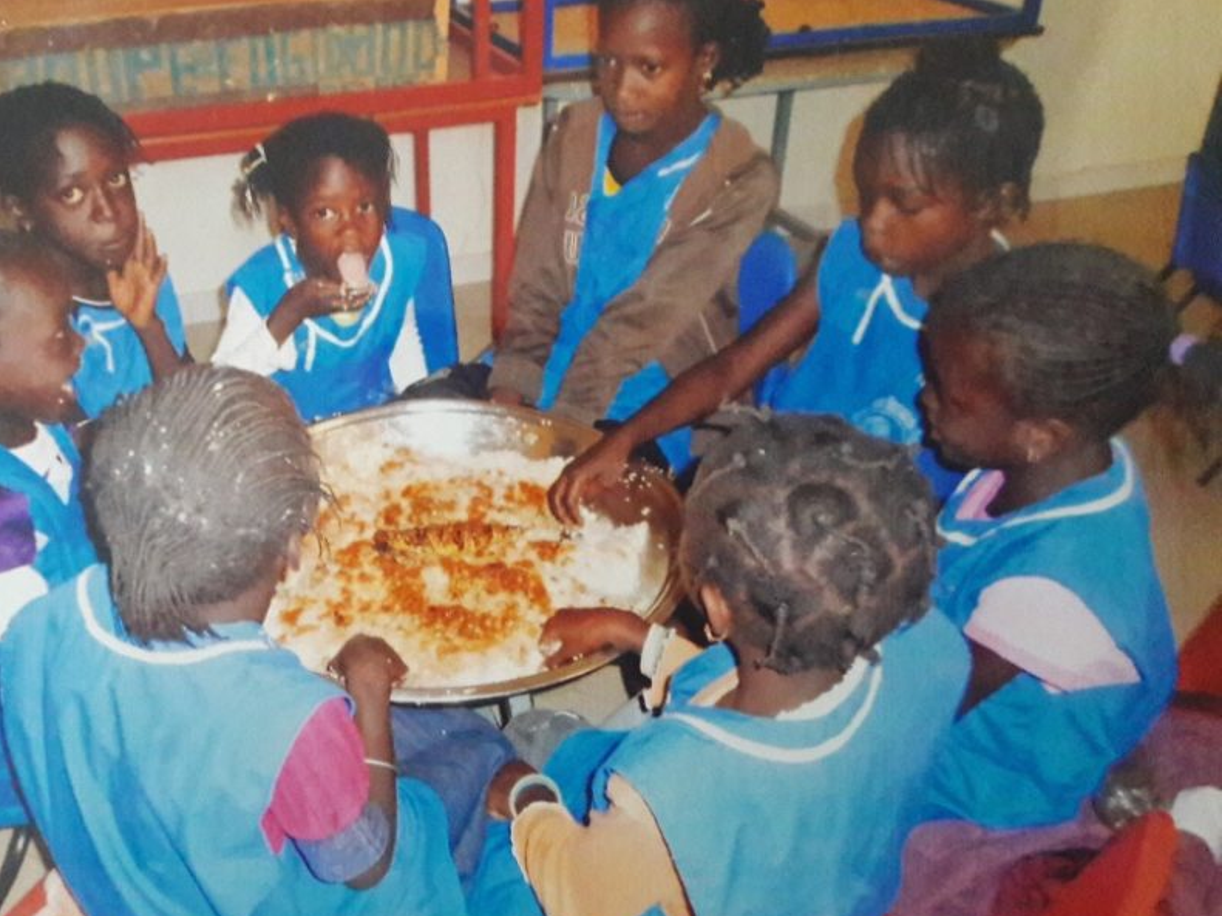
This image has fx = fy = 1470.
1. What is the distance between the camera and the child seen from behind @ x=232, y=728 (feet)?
Maybe 4.0 ft.
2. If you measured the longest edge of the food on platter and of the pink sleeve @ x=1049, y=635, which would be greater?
It's the food on platter.
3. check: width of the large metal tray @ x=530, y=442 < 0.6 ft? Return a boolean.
False
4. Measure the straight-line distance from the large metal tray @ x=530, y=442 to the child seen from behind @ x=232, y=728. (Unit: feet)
roughly 2.4 ft
